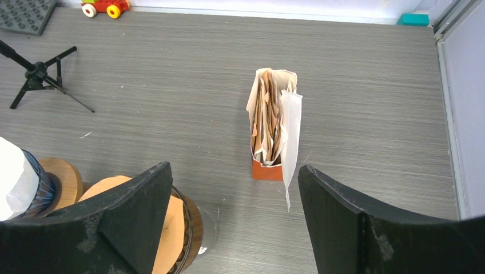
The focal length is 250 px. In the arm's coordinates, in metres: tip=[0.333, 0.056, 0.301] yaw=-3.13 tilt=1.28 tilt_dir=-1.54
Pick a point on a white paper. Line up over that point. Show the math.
White paper: pixel (19, 178)
Where the gripper would land: (251, 218)
Error right in the image: about -0.215 m
Error up in the image: about 0.016 m
Image right, in the arm's axes = (cos(yaw), sin(yaw)) = (cos(-3.13), sin(-3.13)) = (-1.000, -0.012)
Image up, in the arm's axes = (-sin(yaw), cos(yaw)) = (0.012, -1.000)
Move = error right * image right + error up * image up = -0.215 * (-1.000, -0.012) + 0.016 * (0.012, -1.000) = (0.215, -0.013) m
New position = tip + move = (0.333, 0.056) + (0.215, -0.013) = (0.548, 0.043) m
Length of the move = sqrt(0.215^2 + (-0.013)^2) = 0.215 m
Already lined up (within 0.02 m)? 0.215 >= 0.02, so no
